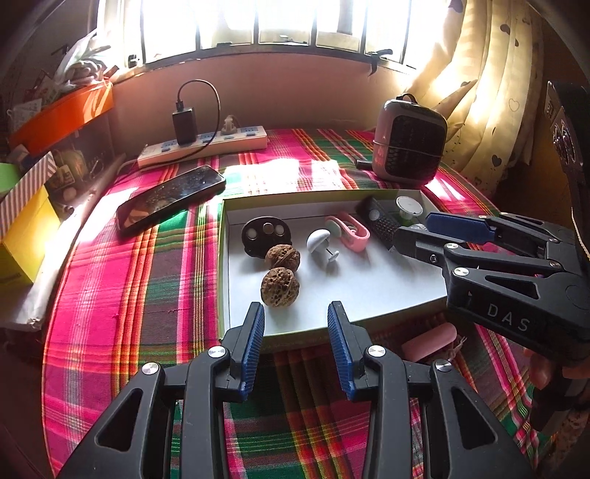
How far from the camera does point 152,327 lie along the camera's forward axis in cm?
15.8

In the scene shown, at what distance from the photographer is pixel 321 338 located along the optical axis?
0.144 m

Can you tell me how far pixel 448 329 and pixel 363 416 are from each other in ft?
0.304

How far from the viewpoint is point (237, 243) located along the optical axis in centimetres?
22.2

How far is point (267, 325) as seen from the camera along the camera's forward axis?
6.57 inches

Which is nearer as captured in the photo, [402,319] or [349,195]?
[402,319]

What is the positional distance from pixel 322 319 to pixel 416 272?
11.3 cm

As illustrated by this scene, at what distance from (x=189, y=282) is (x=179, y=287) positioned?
0.011 meters

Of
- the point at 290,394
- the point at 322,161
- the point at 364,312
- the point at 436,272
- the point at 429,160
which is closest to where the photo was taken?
the point at 290,394

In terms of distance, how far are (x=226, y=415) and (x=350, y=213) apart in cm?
23.9

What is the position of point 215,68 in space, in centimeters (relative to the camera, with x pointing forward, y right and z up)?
(37.5, -18.4, 42.0)

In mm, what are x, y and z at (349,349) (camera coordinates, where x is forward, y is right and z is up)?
(78, 20, -37)

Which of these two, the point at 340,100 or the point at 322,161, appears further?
the point at 340,100

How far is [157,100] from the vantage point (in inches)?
15.02

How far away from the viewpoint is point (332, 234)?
0.239 metres

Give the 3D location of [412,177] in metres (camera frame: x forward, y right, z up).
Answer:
(0.311, 0.185, 0.116)

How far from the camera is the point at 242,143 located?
0.372 m

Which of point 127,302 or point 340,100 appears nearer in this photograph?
point 127,302

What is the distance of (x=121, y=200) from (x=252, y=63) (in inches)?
16.20

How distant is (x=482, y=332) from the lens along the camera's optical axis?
162mm

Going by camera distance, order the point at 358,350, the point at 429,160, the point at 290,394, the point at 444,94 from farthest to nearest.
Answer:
the point at 444,94 → the point at 429,160 → the point at 290,394 → the point at 358,350

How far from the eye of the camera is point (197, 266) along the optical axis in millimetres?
205

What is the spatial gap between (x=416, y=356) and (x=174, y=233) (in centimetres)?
26.5
